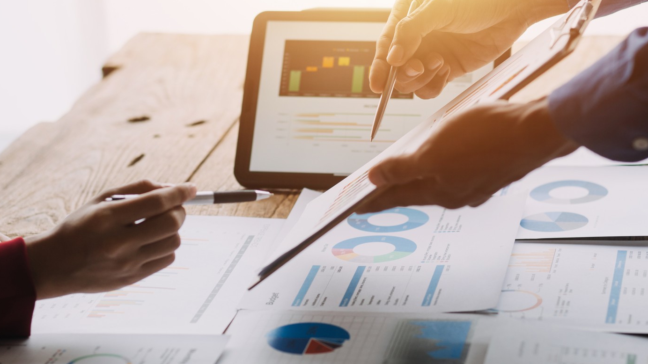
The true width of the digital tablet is 207 millimetres.
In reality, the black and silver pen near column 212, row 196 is 10 millimetres wide.
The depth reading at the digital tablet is 1080 millimetres.
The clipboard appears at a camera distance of 890 millimetres.
